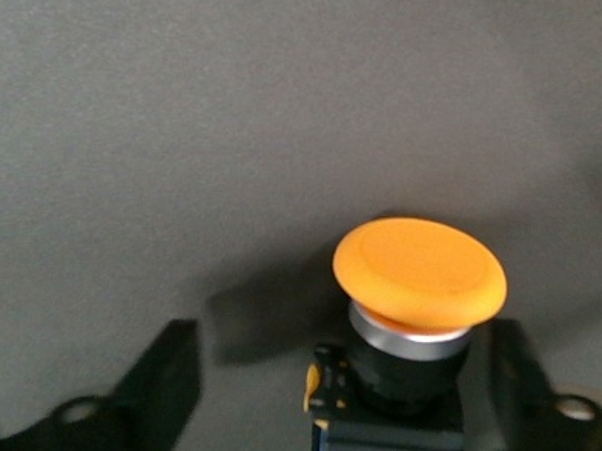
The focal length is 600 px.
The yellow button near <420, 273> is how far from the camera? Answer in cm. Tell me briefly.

13.3 centimetres or so.

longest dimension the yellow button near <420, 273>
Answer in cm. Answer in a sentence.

My estimate is 3.9 centimetres.

